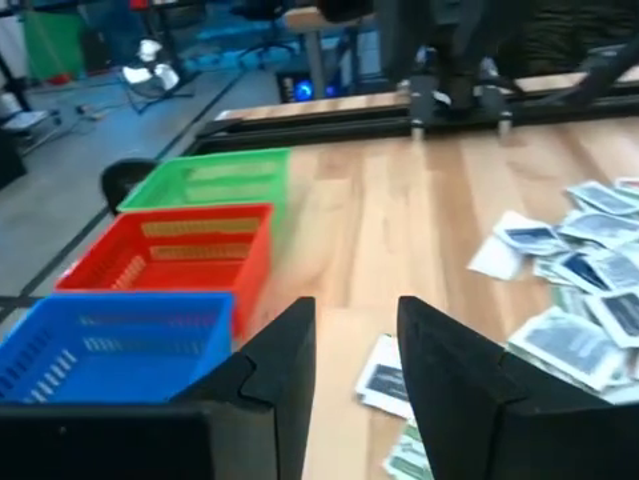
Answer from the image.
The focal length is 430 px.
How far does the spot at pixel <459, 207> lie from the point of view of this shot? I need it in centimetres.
Its depth is about 42.3 cm.
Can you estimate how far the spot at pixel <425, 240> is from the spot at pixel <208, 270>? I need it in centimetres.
My estimate is 20.1 cm.
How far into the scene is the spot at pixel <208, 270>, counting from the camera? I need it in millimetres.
399 mm, roughly.
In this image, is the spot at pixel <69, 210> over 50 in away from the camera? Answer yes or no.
yes
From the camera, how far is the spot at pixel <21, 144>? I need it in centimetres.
349.1 cm.
